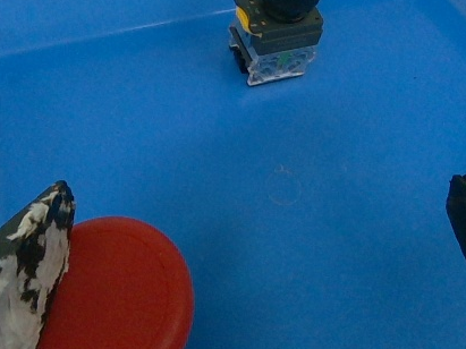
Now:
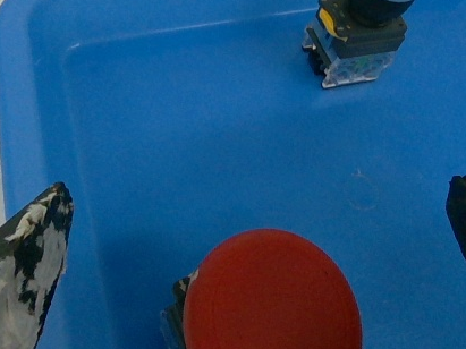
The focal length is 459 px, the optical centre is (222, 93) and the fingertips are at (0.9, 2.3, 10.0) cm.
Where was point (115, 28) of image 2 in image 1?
[36, 37]
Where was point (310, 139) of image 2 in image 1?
[233, 138]
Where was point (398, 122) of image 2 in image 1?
[324, 116]
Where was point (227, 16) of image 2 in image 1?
[153, 19]
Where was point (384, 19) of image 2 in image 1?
[297, 14]
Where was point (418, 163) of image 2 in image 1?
[343, 156]
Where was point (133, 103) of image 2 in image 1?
[54, 114]
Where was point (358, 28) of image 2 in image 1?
[274, 24]
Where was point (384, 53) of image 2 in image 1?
[305, 48]
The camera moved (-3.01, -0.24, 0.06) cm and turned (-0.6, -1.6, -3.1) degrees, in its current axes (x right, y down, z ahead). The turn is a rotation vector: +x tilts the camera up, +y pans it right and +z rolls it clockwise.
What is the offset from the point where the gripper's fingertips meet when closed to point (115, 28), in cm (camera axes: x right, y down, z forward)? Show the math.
Match in image 1: (36, 37)
Lens distortion: small
Without the rotation = (36, 37) rotated by (0.6, 1.6, 3.1) degrees = (54, 23)
Disparity in x = 54 - 115 = -61 px
Pixels from centre = 54 - 222 = -168 px
Depth = (focal length * move right - pixels from centre * move ahead) / disparity = (459 * (-3.01) - (-168) * 0.06) / (-61) = (-1381.59 - (-10.08)) / (-61) = -1371.51 / (-61) = 22.5 cm
Right of the camera = (x - centre x) * depth / focal length = (115 - 222) * 22.5 / 459 = -5.2 cm
Down from the camera = (y - centre y) * depth / focal length = (28 - 93) * 22.5 / 459 = -3.2 cm
Offset = (right, down, depth) - fingertips = (-5.2, -3.2, 22.5) - (0.9, 2.3, 10.0) = (-6.1, -5.5, 12.5) cm
Between the fingers? no
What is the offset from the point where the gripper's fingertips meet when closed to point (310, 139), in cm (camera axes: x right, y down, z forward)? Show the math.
Match in image 1: (233, 138)
Lens distortion: small
Without the rotation = (233, 138) rotated by (0.6, 1.6, 3.1) degrees = (243, 134)
Disparity in x = 243 - 310 = -67 px
Pixels from centre = 243 - 222 = 21 px
Depth = (focal length * move right - pixels from centre * move ahead) / disparity = (459 * (-3.01) - 21 * 0.06) / (-67) = (-1381.59 - 1.26) / (-67) = -1382.85 / (-67) = 20.6 cm
Right of the camera = (x - centre x) * depth / focal length = (310 - 222) * 20.6 / 459 = 3.9 cm
Down from the camera = (y - centre y) * depth / focal length = (139 - 93) * 20.6 / 459 = 2.1 cm
Offset = (right, down, depth) - fingertips = (3.9, 2.1, 20.6) - (0.9, 2.3, 10.0) = (3.0, -0.2, 10.6) cm
Between the fingers? no
